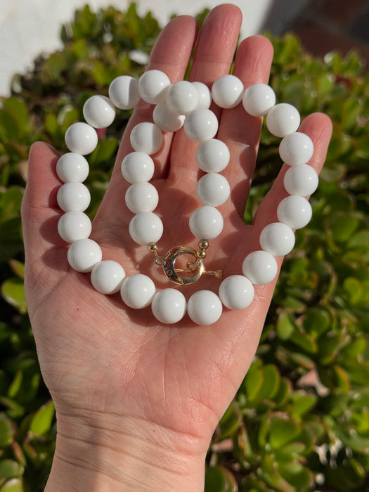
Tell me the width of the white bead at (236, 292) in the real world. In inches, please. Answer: 0.5 inches
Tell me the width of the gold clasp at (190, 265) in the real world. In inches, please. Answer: 0.6 inches
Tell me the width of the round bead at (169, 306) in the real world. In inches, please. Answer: 0.5 inches
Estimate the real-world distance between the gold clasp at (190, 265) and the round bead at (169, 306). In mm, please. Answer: 24 millimetres
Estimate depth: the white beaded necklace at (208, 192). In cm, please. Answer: 28.8 centimetres
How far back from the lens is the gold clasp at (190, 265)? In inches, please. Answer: 11.4 inches
